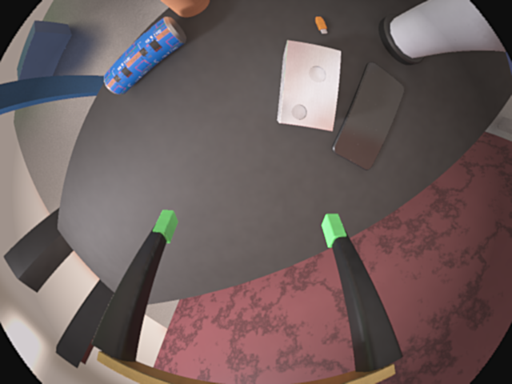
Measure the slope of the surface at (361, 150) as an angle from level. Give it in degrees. 0 deg
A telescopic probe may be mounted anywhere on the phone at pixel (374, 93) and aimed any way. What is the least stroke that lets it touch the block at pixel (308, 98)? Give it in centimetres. 3.1cm
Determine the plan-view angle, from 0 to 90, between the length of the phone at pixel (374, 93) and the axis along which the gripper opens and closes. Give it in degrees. 71 deg
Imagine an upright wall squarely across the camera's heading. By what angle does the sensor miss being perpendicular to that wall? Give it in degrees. 26 deg
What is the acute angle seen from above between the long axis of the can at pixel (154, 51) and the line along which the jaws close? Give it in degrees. 27 deg
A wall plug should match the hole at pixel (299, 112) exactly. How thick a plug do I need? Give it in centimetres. 1.6cm
